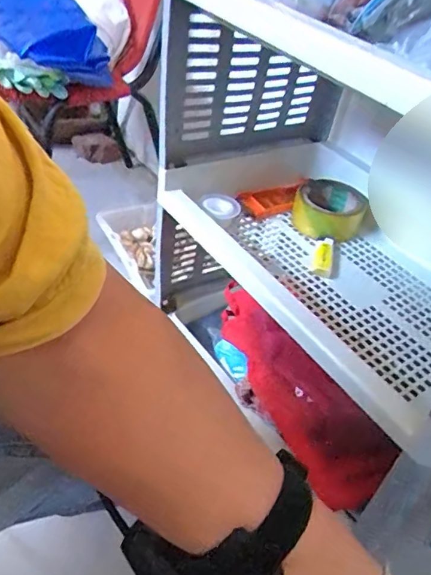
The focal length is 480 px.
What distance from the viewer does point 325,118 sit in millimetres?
733

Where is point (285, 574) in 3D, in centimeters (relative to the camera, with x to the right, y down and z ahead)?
(3.5, 14.3, 23.0)

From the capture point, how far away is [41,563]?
0.582m

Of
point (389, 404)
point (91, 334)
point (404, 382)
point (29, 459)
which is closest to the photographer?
point (91, 334)

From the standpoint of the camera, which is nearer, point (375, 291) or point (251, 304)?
point (375, 291)

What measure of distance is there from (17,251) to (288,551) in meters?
0.191

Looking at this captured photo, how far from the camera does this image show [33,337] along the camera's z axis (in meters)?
0.197

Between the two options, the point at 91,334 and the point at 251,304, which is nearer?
the point at 91,334

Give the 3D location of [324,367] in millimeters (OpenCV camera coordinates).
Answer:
(103, 75, 444)

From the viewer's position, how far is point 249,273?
1.691ft

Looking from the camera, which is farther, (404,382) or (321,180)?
(321,180)

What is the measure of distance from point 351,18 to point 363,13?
0.024 metres

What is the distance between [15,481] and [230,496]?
13.6 centimetres

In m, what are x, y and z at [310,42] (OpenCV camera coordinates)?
(0.065, -0.167, 0.331)

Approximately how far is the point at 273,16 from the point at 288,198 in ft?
1.128

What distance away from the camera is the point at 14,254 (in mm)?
179

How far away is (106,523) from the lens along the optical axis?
604 millimetres

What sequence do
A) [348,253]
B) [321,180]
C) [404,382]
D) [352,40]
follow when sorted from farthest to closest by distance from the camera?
1. [321,180]
2. [348,253]
3. [404,382]
4. [352,40]

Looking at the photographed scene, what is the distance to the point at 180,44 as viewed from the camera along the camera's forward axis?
539 mm

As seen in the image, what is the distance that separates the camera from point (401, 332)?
1.743ft

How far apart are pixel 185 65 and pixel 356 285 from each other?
32.8cm

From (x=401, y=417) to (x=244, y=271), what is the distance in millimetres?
222

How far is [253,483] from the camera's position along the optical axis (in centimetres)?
22.5
